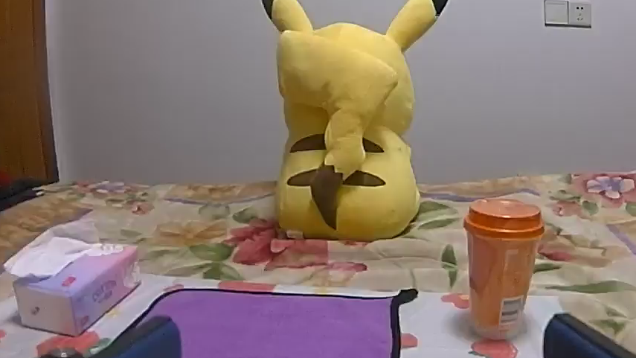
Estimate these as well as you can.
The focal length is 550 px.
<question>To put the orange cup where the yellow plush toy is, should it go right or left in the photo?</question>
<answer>left</answer>
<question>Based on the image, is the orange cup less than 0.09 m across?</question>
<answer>Yes.</answer>
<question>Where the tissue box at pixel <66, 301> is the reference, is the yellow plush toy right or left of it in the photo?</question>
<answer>right</answer>
